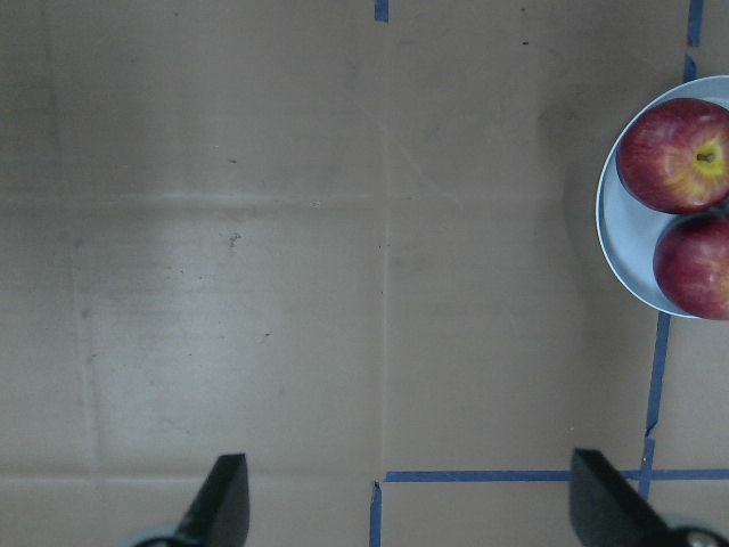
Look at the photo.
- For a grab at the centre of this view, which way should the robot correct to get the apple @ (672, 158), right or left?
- right
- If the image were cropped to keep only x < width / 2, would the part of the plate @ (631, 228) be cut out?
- yes
